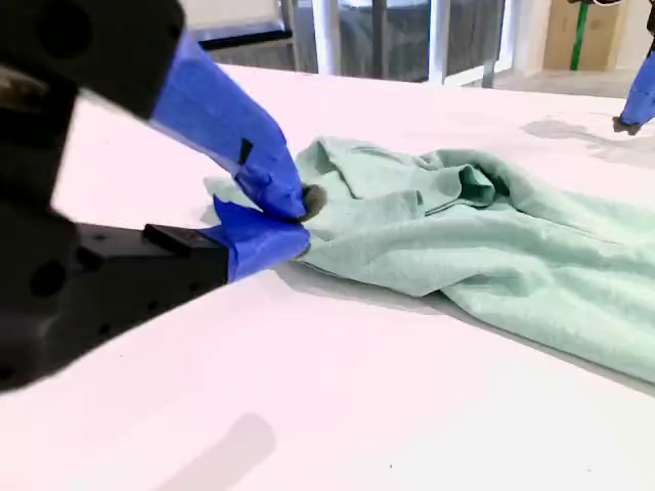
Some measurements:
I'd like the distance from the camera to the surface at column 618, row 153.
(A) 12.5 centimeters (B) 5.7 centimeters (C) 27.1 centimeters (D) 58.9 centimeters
(C) 27.1 centimeters
